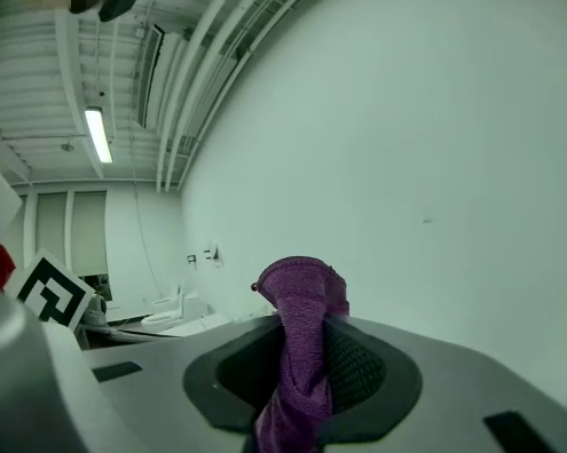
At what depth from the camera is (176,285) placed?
3.190 meters

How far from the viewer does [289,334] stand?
0.283 ft

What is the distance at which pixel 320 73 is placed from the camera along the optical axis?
66.1 cm

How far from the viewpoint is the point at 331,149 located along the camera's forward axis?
2.114 ft

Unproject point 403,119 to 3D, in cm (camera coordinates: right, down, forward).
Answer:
(37.2, -34.6, 41.6)

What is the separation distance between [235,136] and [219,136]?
1.426 feet

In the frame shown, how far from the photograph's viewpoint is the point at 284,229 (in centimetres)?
88.9

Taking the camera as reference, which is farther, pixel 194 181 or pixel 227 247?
pixel 194 181

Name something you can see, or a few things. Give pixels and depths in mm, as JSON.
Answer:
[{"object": "purple cloth", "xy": [298, 363], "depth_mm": 78}]

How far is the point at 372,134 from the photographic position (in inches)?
19.88

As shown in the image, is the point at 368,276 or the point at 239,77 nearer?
the point at 368,276

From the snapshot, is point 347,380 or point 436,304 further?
point 436,304

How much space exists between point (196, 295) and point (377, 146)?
7.482 feet

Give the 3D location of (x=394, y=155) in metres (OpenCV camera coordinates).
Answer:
(0.346, -0.231, 0.455)

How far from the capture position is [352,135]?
0.568 metres

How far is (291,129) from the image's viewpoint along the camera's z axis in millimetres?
825

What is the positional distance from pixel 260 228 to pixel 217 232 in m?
0.823

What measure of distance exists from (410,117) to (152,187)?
4.352 m
